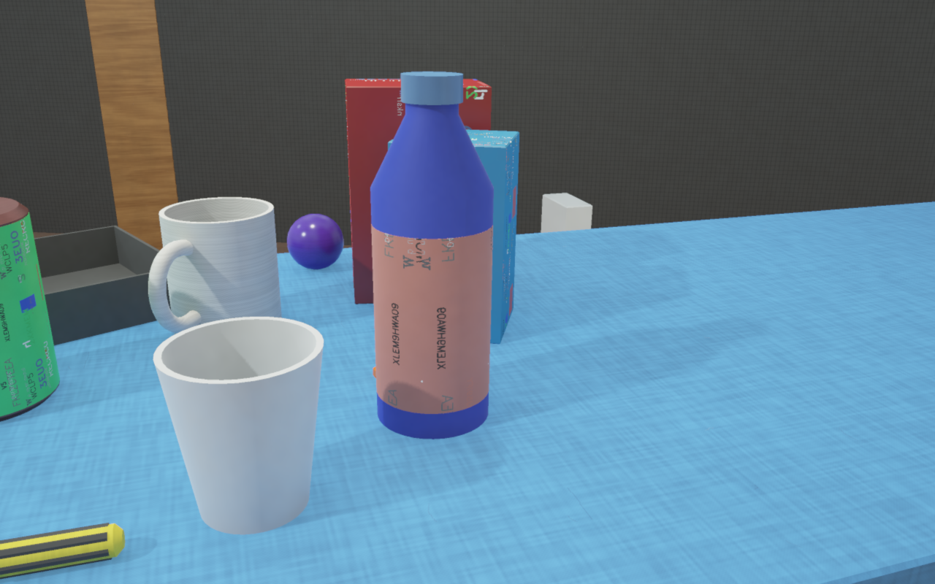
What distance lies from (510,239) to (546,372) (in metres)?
0.102

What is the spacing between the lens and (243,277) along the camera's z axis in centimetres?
49.8

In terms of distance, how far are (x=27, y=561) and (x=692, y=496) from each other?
28.1 centimetres

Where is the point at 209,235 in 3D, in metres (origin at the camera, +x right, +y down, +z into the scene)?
(-0.162, -0.035, 0.482)

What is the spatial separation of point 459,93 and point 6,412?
29.3 cm

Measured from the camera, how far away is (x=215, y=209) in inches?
21.45

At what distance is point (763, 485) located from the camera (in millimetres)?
366

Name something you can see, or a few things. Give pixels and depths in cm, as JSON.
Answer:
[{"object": "ball", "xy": [315, 241], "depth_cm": 63.7}, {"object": "mug", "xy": [215, 263], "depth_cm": 48.8}]

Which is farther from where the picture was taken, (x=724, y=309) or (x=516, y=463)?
(x=724, y=309)

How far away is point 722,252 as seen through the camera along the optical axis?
2.387 feet

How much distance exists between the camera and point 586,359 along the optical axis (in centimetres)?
49.8

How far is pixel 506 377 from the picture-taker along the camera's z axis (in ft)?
1.549

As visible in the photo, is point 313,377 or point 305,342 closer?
point 313,377

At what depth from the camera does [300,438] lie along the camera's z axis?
0.322 meters

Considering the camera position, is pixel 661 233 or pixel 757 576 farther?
pixel 661 233

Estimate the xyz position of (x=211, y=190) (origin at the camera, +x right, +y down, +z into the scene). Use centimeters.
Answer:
(-134.7, -53.6, 404.2)

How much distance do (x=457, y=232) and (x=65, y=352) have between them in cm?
29.5

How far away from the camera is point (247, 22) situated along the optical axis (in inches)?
146.96
